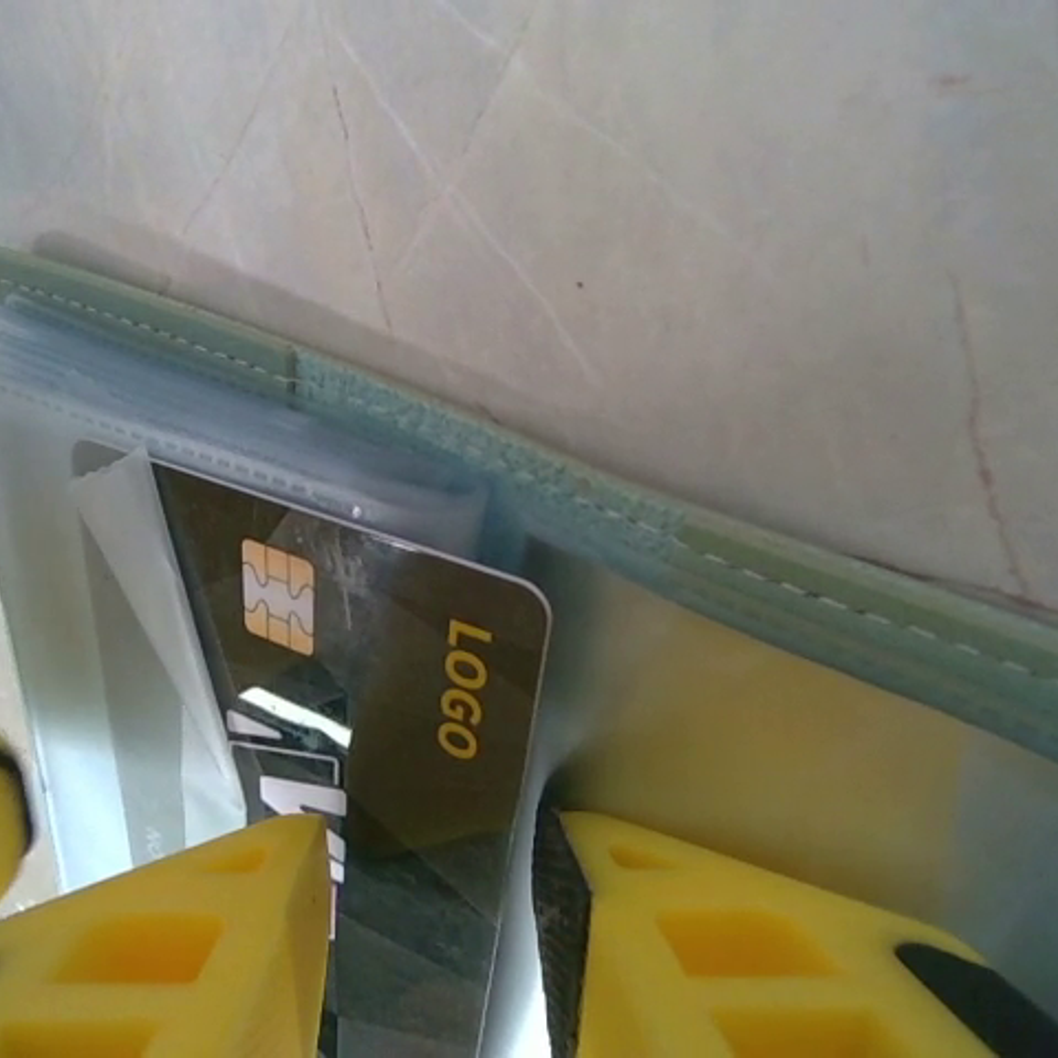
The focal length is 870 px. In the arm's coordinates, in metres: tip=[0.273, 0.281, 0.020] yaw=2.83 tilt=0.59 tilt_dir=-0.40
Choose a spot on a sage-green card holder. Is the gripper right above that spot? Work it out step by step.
Sage-green card holder: pixel (785, 607)
Going straight down, the gripper lands at: (435, 858)
Gap right in the picture ≈ 0.029 m
Gap up in the picture ≈ 0.034 m
Picture right, in the arm's axes = (cos(yaw), sin(yaw)) = (cos(2.83), sin(2.83)) = (-0.952, 0.307)
Picture up, in the arm's axes = (-sin(yaw), cos(yaw)) = (-0.307, -0.952)
Move = gap right × picture right + gap up × picture up = 0.029 × (-0.952, 0.307) + 0.034 × (-0.307, -0.952) = (-0.038, -0.023) m
Target = tip + move = (0.273, 0.281) + (-0.038, -0.023) = (0.235, 0.258) m
Distance to move = √((-0.038)² + (-0.023)²) = 0.044 m
Lined up (within 0.02 m)? 0.044 ≥ 0.02, so no
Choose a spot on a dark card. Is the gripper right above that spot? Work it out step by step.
Dark card: pixel (369, 664)
Going straight down, the gripper lands at: (435, 858)
Gap right in the picture ≈ -0.005 m
Gap up in the picture ≈ 0.024 m
Picture right, in the arm's axes = (cos(yaw), sin(yaw)) = (cos(2.83), sin(2.83)) = (-0.952, 0.307)
Picture up, in the arm's axes = (-sin(yaw), cos(yaw)) = (-0.307, -0.952)
Move = gap right × picture right + gap up × picture up = -0.005 × (-0.952, 0.307) + 0.024 × (-0.307, -0.952) = (-0.003, -0.024) m
Target = tip + move = (0.273, 0.281) + (-0.003, -0.024) = (0.270, 0.257) m
Distance to move = √((-0.003)² + (-0.024)²) = 0.024 m
Lined up (within 0.02 m)? 0.024 ≥ 0.02, so no
